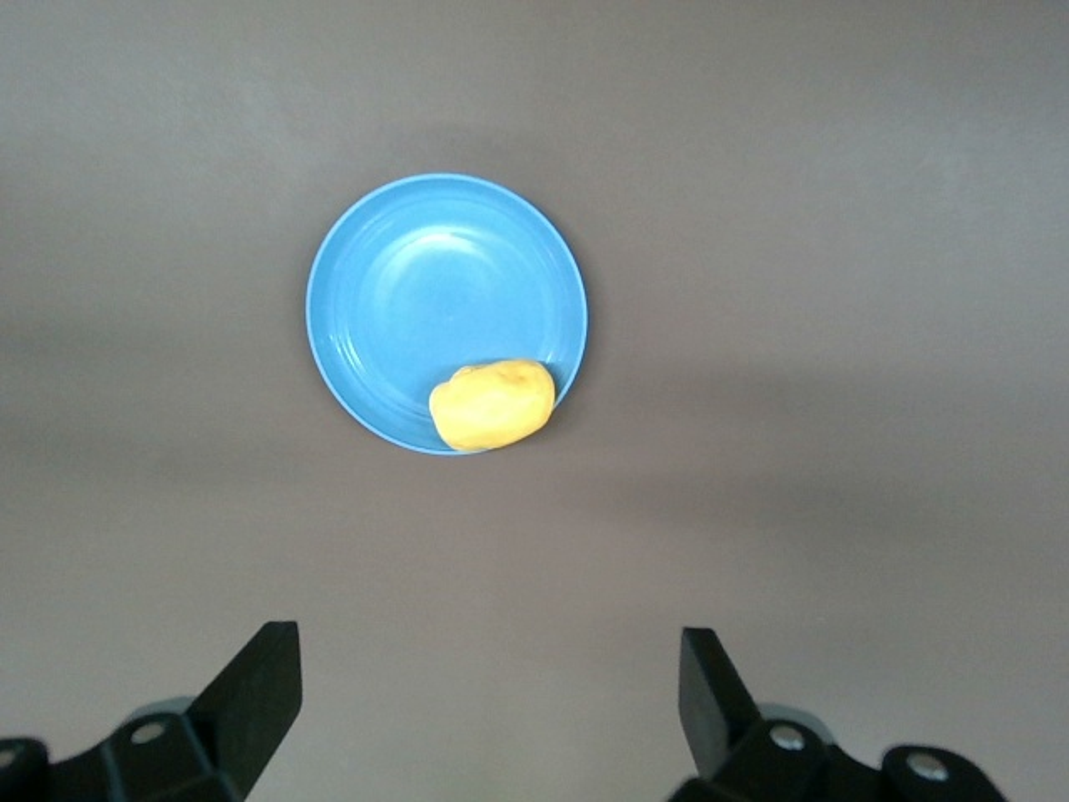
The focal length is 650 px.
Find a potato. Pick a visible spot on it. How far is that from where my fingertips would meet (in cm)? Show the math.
Where the fingertips would meet: pixel (496, 639), depth ≈ 16.4 cm
Potato: pixel (495, 405), depth ≈ 44.4 cm
Forward = object depth − fingertip depth = 44.4 − 16.4 = 28.0 cm
Right of the fingertips ≈ -1.9 cm
Down from the fingertips ≈ -5.9 cm
Distance = √(forward² + right² + down²) = √(28.0² + (-1.9)² + (-5.9)²) = 28.7 cm
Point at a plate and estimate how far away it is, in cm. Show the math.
Location: (443, 274)
Opposite edges: (319, 369), (566, 247)
Span in pixels = √((566 − 319)² + (369 − 247)²) = 275 px
True span ≈ 20.0 cm
Depth = focal length × true span ÷ span in pixels = 650 × 20.0 ÷ 275 = 47.3 cm
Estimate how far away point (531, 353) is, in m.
0.483
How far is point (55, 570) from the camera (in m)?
0.541
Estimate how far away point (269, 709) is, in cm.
13.3
